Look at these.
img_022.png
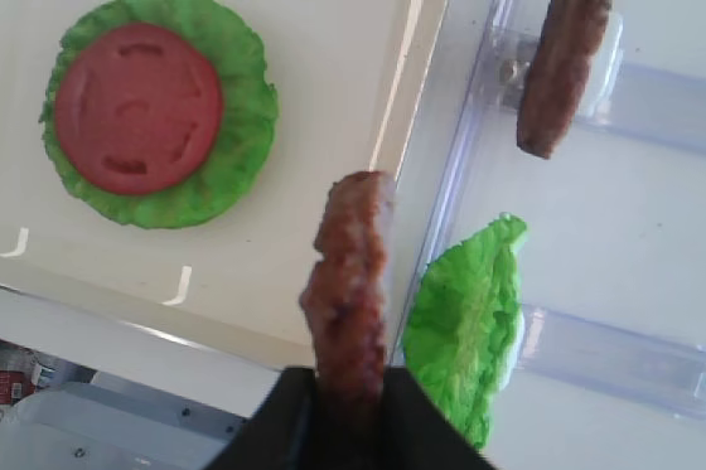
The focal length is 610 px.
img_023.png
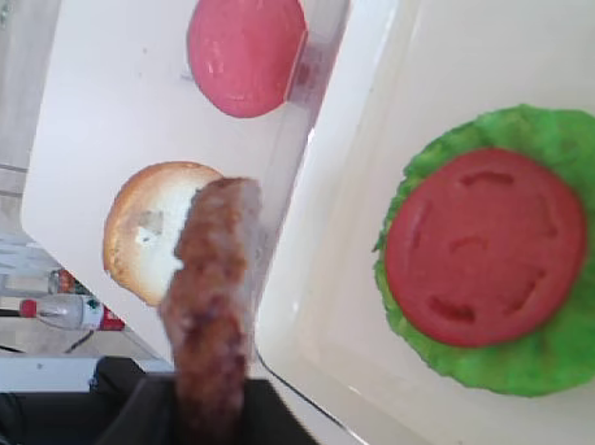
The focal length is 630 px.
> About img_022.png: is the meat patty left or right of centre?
right
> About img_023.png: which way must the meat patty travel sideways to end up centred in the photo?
right
